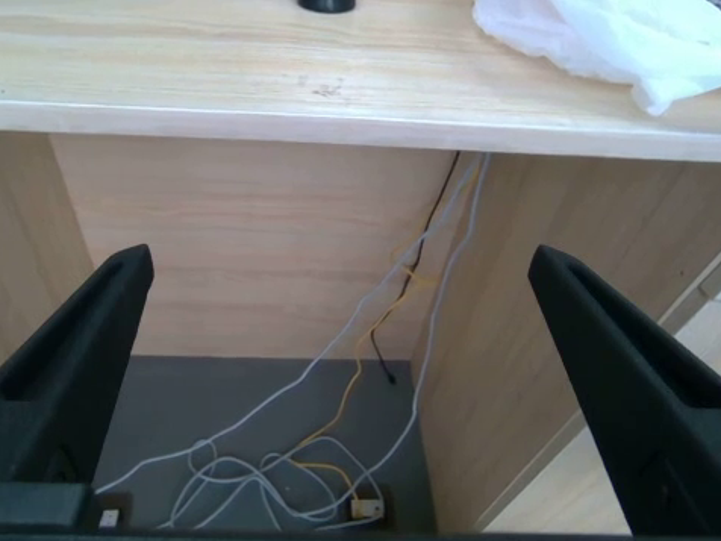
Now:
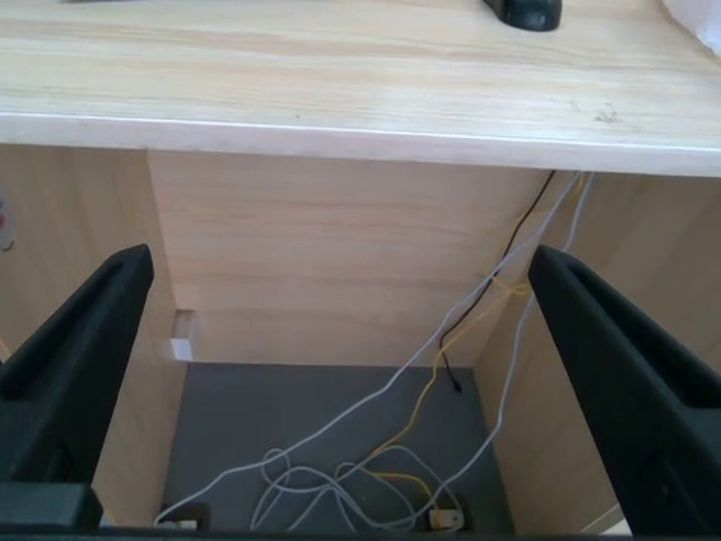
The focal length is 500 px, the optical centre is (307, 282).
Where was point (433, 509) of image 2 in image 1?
[354, 499]
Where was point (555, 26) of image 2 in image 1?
[349, 8]
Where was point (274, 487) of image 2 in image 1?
[199, 477]
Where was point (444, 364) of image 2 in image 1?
[376, 357]
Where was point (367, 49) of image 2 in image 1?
[128, 30]
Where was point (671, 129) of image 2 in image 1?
[387, 101]
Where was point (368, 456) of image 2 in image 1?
[295, 447]
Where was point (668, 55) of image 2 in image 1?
[445, 35]
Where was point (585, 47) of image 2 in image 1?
[363, 28]
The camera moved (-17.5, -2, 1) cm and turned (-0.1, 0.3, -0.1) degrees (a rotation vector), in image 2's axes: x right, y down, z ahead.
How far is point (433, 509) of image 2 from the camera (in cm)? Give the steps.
Same point in image 1: (354, 499)
Lens distortion: small
With the camera's turn undone = (354, 499) rotated by (0.1, -0.3, 0.1) degrees = (351, 498)
Shift in x = 351 − 433 = -82 px
Pixels from centre = 351 − 307 = 44 px
Depth = (focal length × move right − pixels from centre × move ahead) ÷ shift = (500 × (-17.5) − 44 × 1) ÷ (-82) = (-8750 − 44) ÷ (-82) = -8794 ÷ (-82) = 107.2 cm
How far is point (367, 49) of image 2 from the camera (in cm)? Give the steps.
Same point in image 1: (128, 30)
Lens distortion: small
With the camera's turn undone = (128, 30) rotated by (0.1, -0.3, 0.1) degrees = (125, 28)
Shift in x = 125 − 367 = -242 px
Pixels from centre = 125 − 307 = -182 px
Depth = (focal length × move right − pixels from centre × move ahead) ÷ shift = (500 × (-17.5) − (-182) × 1) ÷ (-242) = (-8750 − (-182)) ÷ (-242) = -8568 ÷ (-242) = 35.4 cm
